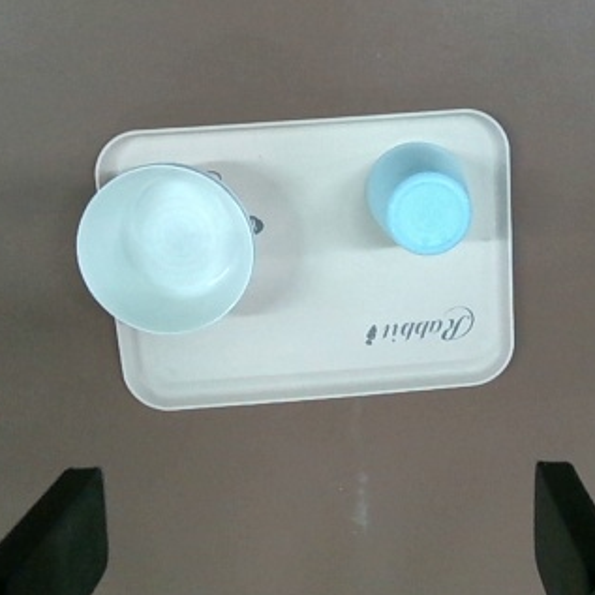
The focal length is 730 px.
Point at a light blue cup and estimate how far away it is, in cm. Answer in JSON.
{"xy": [421, 203], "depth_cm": 43.6}
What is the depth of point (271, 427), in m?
0.588
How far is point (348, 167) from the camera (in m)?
0.549
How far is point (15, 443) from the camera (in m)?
0.579
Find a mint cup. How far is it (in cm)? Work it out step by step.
Position in the image: (166, 250)
Edges: (77, 248), (254, 248)
Size in pixels = 254 − 77 = 177 px
Physical size ≈ 12.0 cm
Depth = focal length × physical size / size in pixels = 730 × 12.0 / 177 = 49.5 cm
